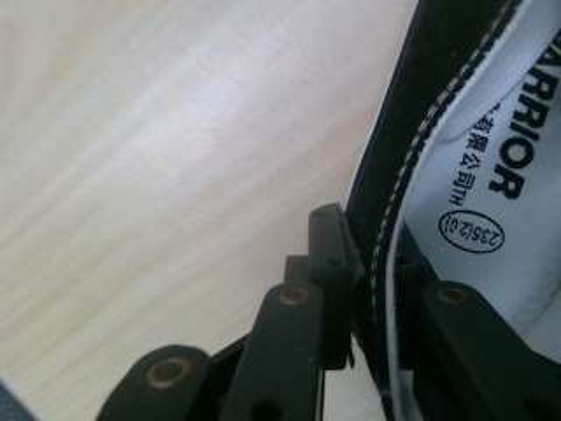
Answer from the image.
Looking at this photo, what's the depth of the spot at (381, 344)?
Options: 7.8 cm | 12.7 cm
7.8 cm

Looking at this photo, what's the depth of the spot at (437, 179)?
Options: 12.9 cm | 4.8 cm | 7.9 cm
12.9 cm

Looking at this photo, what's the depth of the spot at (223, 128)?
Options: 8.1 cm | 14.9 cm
14.9 cm

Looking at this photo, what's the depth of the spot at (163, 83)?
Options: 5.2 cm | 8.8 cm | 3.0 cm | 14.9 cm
14.9 cm

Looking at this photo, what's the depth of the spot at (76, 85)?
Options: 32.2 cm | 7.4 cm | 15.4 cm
15.4 cm

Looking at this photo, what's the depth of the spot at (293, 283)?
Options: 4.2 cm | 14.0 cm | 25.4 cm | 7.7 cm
7.7 cm

